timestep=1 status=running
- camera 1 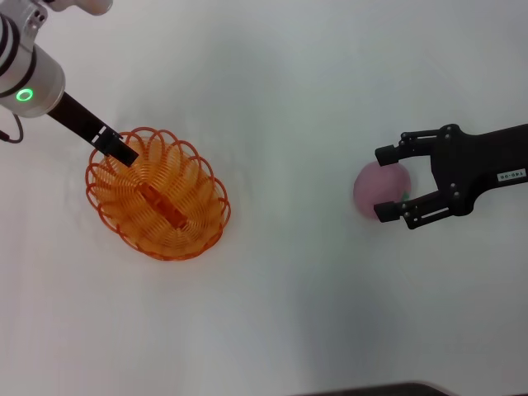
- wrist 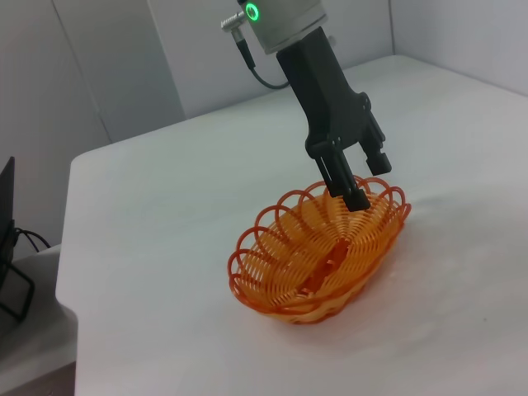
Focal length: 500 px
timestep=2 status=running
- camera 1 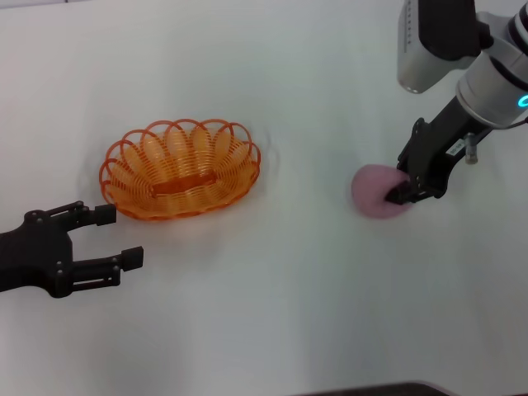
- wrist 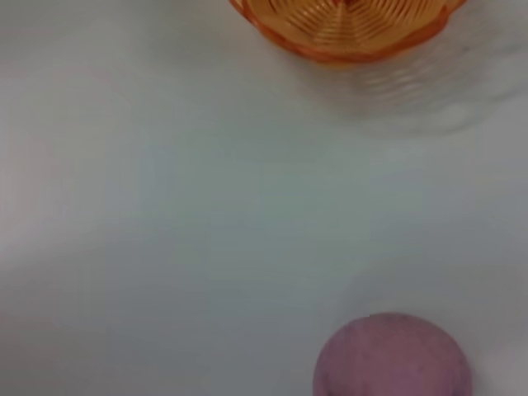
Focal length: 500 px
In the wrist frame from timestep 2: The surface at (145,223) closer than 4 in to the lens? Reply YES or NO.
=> NO
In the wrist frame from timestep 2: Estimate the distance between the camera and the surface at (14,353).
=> 9.6 in
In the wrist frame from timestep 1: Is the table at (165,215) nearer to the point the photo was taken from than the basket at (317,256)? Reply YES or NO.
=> NO
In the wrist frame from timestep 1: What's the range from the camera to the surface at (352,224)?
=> 18.2 in
